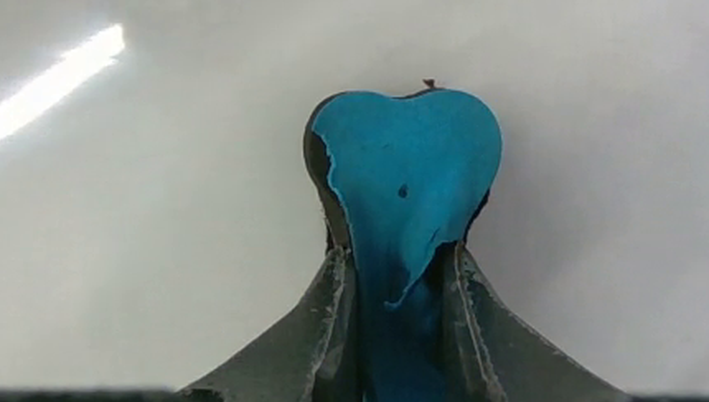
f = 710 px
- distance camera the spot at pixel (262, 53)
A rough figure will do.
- 0.15 m
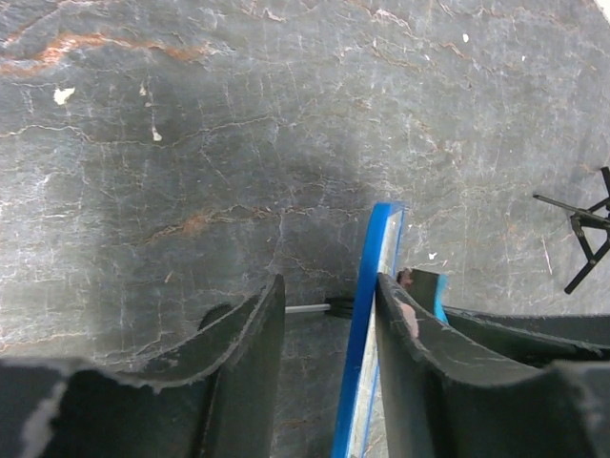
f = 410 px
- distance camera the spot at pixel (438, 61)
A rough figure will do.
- 0.35 m
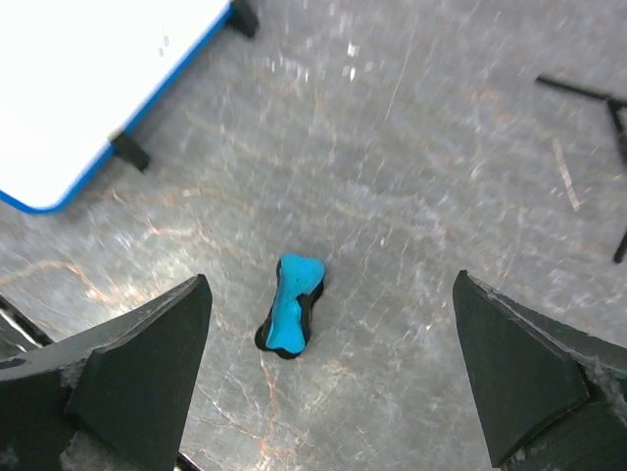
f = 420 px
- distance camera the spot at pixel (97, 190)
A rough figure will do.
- 0.35 m
